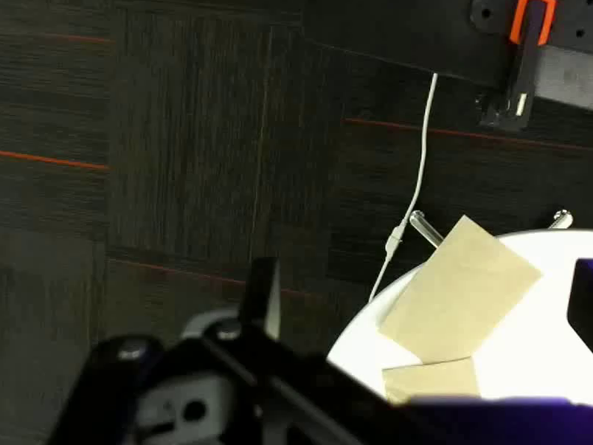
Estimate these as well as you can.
Input: Work out how far point (79, 195) is from the camera's viewpoint.
Output: Looks like 1.49 m.
Input: Work out how far point (539, 385) is from the camera's viewpoint.
Output: Looks like 0.59 m.
Input: Work out how far point (42, 112) is from the camera's viewpoint.
Output: Looks like 1.45 m.
Input: Work out how far point (39, 12) is from the camera's viewpoint.
Output: Looks like 1.39 m.
